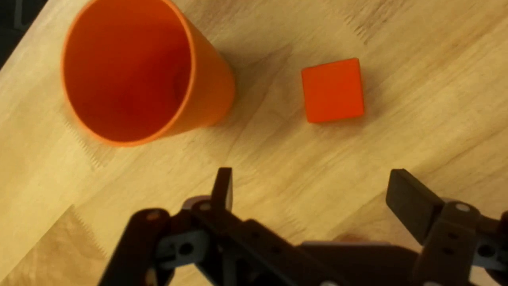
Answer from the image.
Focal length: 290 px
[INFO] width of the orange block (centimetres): 3
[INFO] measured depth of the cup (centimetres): 19
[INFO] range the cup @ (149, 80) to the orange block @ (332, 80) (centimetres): 12
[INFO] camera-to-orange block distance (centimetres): 16
